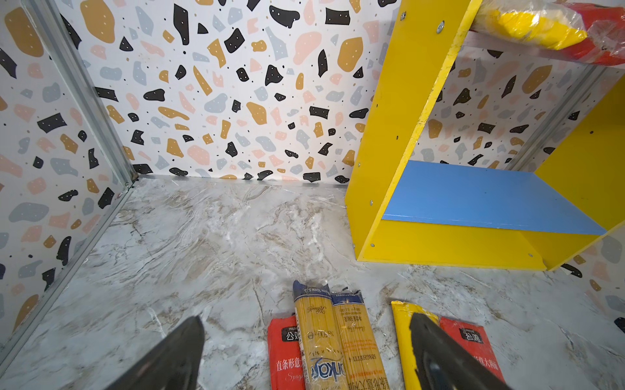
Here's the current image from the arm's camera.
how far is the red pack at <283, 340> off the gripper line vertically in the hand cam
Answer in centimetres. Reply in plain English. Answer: Roughly 24.4 cm down.
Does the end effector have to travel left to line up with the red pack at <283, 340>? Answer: Yes
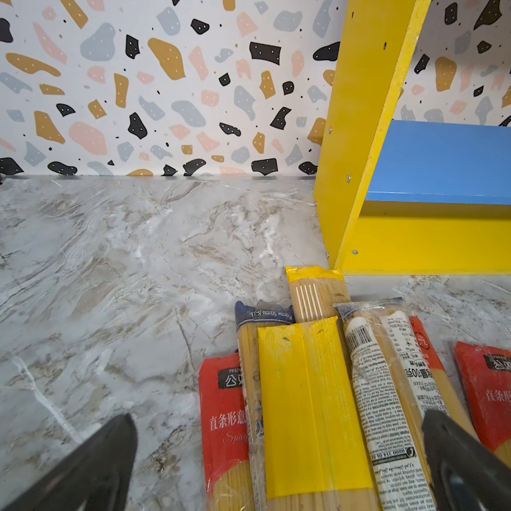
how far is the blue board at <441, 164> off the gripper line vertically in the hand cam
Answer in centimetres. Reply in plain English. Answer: Roughly 3.3 cm up.
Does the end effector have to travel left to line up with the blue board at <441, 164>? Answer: No
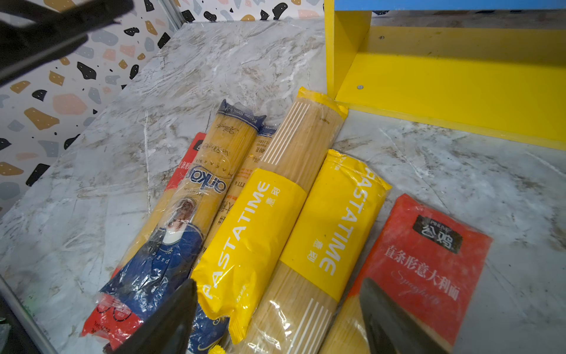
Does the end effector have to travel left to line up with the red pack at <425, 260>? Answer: No
